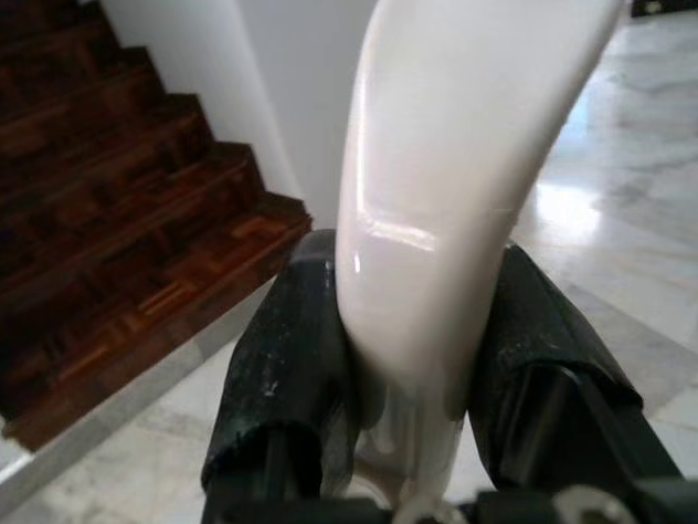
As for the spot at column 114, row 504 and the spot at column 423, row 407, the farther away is the spot at column 114, row 504.
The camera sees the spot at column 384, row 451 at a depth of 7.3cm.
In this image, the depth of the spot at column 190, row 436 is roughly 102.6cm.
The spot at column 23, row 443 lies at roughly 96.4cm from the camera.
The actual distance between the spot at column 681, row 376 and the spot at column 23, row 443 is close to 135.4cm.
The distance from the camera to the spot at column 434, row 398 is 6.6cm.
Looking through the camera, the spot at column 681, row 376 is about 87.3cm away.
